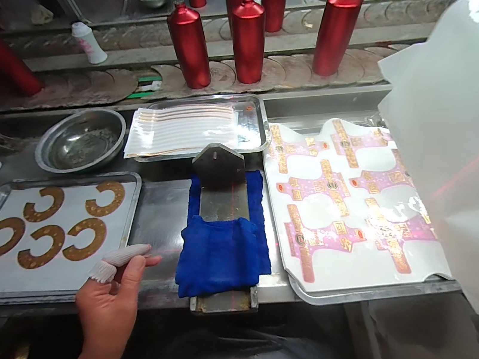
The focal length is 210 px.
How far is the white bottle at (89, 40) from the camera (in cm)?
67.2
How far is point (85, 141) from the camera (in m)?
0.506
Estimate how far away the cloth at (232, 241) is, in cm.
40.1
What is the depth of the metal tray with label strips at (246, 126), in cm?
51.3
